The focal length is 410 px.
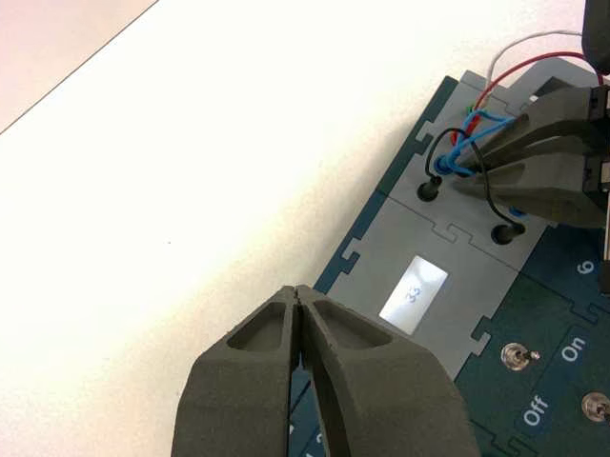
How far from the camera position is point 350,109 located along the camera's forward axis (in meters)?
0.408

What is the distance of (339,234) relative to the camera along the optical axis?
390 millimetres

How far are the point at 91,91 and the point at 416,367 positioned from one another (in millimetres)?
468

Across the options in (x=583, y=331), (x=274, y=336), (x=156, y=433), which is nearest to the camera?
(x=274, y=336)

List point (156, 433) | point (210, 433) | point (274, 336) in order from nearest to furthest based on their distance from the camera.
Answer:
point (210, 433) < point (274, 336) < point (156, 433)

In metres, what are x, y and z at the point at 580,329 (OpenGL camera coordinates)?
(0.178, -0.066, -0.282)

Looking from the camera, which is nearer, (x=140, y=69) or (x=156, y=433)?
(x=156, y=433)

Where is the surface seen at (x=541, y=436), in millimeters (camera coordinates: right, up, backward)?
(150, -133, -274)

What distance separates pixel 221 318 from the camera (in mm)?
385

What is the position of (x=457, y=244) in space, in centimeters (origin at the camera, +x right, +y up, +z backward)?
(10.5, -1.1, -29.5)

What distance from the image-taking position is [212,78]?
1.390 ft

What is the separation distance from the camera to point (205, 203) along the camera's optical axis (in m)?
0.403

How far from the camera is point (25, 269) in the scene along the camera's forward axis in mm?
405

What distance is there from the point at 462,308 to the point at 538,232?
0.240ft

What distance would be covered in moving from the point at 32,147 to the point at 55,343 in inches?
8.41

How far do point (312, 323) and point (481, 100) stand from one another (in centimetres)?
25.5

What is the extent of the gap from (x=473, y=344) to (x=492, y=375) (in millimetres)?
23

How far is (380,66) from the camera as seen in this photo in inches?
16.26

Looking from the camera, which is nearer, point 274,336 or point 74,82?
point 274,336

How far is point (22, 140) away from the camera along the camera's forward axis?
1.407ft

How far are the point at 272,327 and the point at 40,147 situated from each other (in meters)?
0.444

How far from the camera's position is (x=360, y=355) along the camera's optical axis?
0.086m

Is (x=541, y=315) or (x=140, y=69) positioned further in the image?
(x=140, y=69)
